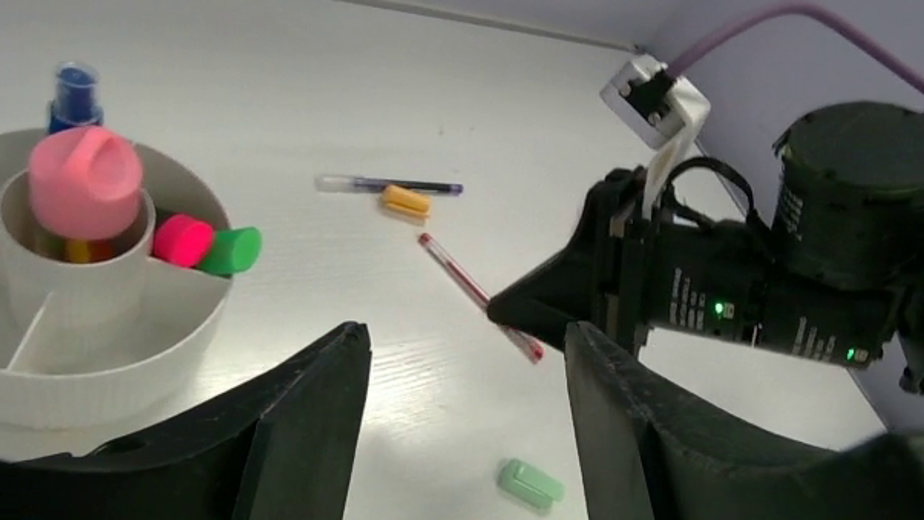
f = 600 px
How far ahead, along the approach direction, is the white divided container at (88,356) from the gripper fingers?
66 millimetres

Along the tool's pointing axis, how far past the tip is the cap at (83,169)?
102 millimetres

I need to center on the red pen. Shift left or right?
Left

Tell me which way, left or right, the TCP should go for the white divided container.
Left

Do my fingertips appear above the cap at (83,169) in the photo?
No

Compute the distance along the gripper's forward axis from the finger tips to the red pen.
249 millimetres

